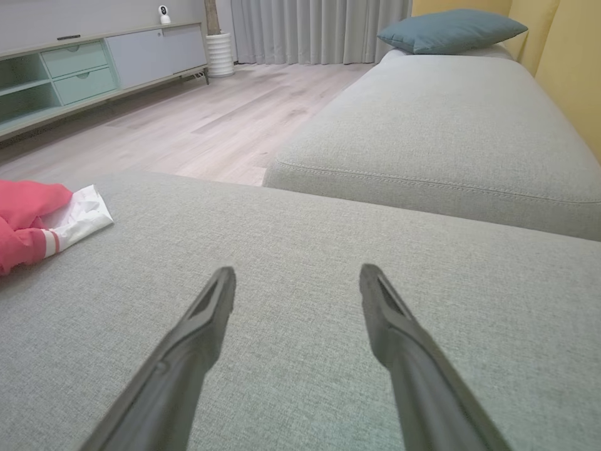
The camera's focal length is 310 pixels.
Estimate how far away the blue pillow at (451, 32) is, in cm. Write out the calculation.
Physical span: about 55.4 cm
Edges: (384, 42), (520, 23)
Span in pixels = sqrt((520 - 384)^2 + (42 - 23)^2) = 137 px
Distance from the camera = focal length * physical span / span in pixels = 310 * 55.4 / 137 = 125.4 cm
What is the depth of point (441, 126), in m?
0.53
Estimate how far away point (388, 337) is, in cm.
8.1
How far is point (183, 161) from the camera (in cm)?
145.2
